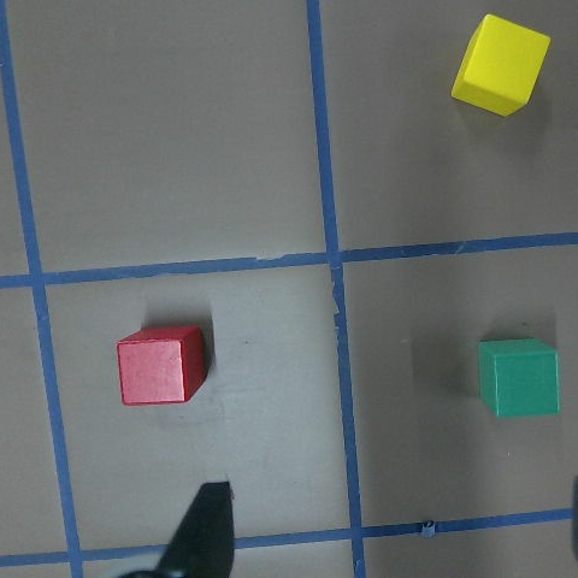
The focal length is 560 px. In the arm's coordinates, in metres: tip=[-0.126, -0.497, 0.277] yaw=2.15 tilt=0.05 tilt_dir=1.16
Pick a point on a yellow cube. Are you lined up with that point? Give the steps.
Yellow cube: pixel (502, 60)
Spot straight below the gripper: (361, 311)
Gap right in the picture ≈ 0.097 m
Gap up in the picture ≈ 0.179 m
Picture right, in the arm's axes = (cos(yaw), sin(yaw)) = (cos(2.15), sin(2.15)) = (-0.547, 0.837)
Picture up, in the arm's axes = (-sin(yaw), cos(yaw)) = (-0.837, -0.547)
Move = gap right × picture right + gap up × picture up = 0.097 × (-0.547, 0.837) + 0.179 × (-0.837, -0.547) = (-0.203, -0.017) m
Target = tip + move = (-0.126, -0.497) + (-0.203, -0.017) = (-0.329, -0.514) m
Length of the move = √((-0.203)² + (-0.017)²) = 0.204 m
Lined up (within 0.02 m)? 0.204 ≥ 0.02, so no
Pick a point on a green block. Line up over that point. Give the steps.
Green block: pixel (518, 367)
Spot straight below the gripper: (361, 311)
Gap right in the picture ≈ 0.112 m
Gap up in the picture ≈ -0.035 m
Picture right, in the arm's axes = (cos(yaw), sin(yaw)) = (cos(2.15), sin(2.15)) = (-0.547, 0.837)
Picture up, in the arm's axes = (-sin(yaw), cos(yaw)) = (-0.837, -0.547)
Move = gap right × picture right + gap up × picture up = 0.112 × (-0.547, 0.837) + (-0.035) × (-0.837, -0.547) = (-0.032, 0.113) m
Target = tip + move = (-0.126, -0.497) + (-0.032, 0.113) = (-0.158, -0.384) m
Length of the move = √((-0.032)² + 0.113²) = 0.117 m
Already lined up (within 0.02 m)? 0.117 ≥ 0.02, so no
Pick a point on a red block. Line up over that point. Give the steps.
Red block: pixel (163, 370)
Spot straight below the gripper: (361, 311)
Gap right in the picture ≈ -0.141 m
Gap up in the picture ≈ -0.029 m
Picture right, in the arm's axes = (cos(yaw), sin(yaw)) = (cos(2.15), sin(2.15)) = (-0.547, 0.837)
Picture up, in the arm's axes = (-sin(yaw), cos(yaw)) = (-0.837, -0.547)
Move = gap right × picture right + gap up × picture up = -0.141 × (-0.547, 0.837) + (-0.029) × (-0.837, -0.547) = (0.101, -0.102) m
Target = tip + move = (-0.126, -0.497) + (0.101, -0.102) = (-0.025, -0.599) m
Length of the move = √(0.101² + (-0.102)²) = 0.144 m
Already lined up (within 0.02 m)? 0.144 ≥ 0.02, so no
